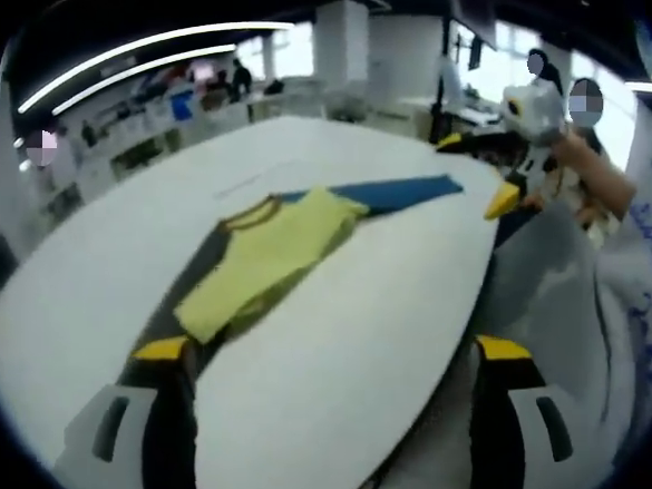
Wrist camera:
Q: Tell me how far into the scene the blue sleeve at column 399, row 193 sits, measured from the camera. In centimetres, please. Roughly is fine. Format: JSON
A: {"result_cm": 50}
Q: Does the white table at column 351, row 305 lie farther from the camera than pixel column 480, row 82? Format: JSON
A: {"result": false}
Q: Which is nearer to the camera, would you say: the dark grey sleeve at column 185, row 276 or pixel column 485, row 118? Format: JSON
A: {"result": "dark grey sleeve at column 185, row 276"}
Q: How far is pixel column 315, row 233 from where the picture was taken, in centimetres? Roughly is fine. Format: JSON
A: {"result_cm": 39}
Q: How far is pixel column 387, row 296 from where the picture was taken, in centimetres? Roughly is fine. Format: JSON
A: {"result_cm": 30}
